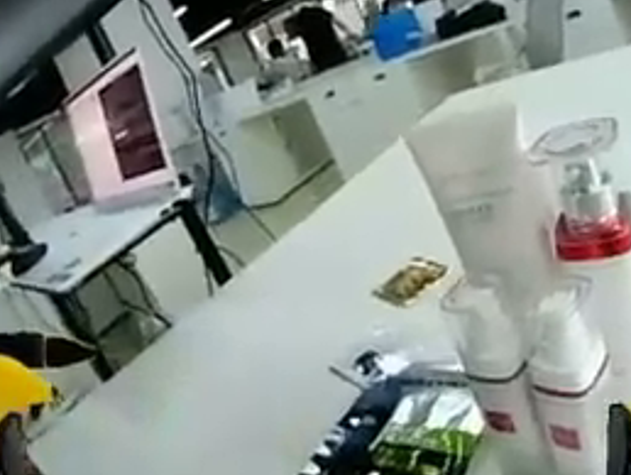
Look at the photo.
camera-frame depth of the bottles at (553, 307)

It's 18.1 cm away.

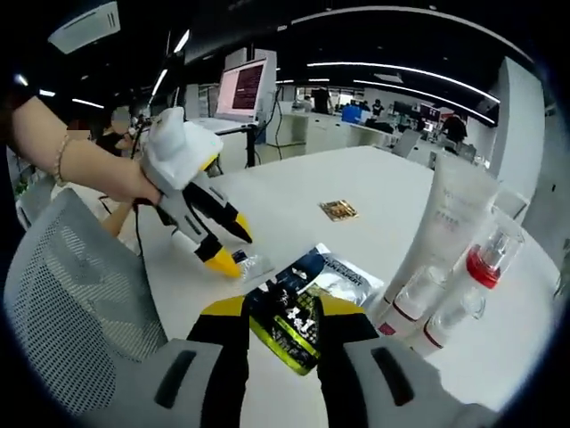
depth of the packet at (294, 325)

It's 17.6 cm away.

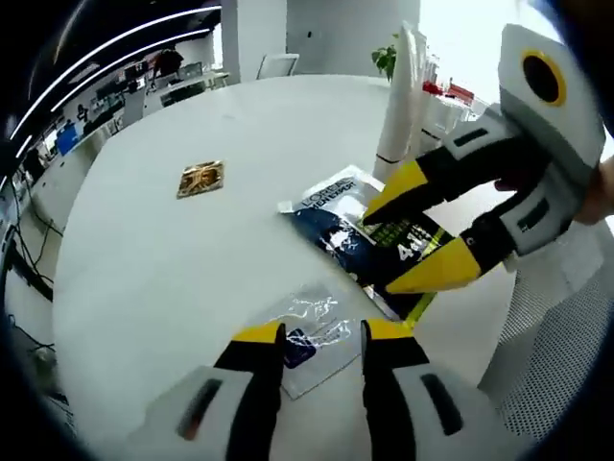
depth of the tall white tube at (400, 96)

It's 14.8 cm away.

